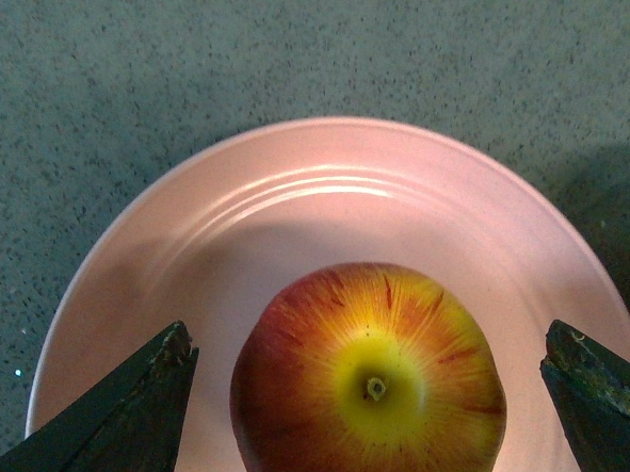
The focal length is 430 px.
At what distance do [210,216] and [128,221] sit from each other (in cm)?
3.0

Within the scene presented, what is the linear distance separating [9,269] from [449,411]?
0.17m

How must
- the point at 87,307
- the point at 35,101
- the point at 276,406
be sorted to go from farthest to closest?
the point at 35,101
the point at 87,307
the point at 276,406

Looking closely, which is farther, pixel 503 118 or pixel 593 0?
pixel 593 0

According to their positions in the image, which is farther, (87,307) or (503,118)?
(503,118)

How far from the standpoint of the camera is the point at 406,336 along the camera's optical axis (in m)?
0.10

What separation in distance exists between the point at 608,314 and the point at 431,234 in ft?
0.23

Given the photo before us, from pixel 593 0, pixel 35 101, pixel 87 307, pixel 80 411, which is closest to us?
pixel 80 411

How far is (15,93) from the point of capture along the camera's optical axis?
19.9 cm

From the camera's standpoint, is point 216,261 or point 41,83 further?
point 41,83

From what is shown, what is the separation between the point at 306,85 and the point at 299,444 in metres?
0.17

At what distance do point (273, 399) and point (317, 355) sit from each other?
0.044 ft

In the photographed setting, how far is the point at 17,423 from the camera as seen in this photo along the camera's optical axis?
5.97 inches

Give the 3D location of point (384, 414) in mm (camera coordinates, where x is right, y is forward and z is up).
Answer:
(15, 92, -39)

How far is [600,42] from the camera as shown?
244 millimetres

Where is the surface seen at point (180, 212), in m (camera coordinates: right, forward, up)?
(-0.050, 0.158, 0.009)

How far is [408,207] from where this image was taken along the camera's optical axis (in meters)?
0.18

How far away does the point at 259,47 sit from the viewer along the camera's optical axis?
0.22 meters

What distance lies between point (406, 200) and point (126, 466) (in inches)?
5.49

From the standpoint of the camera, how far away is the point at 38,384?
12.6 cm

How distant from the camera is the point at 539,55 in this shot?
0.23 meters

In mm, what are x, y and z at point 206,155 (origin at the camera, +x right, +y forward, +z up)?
(-40, 159, 30)

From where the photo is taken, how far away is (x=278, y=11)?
22.9cm
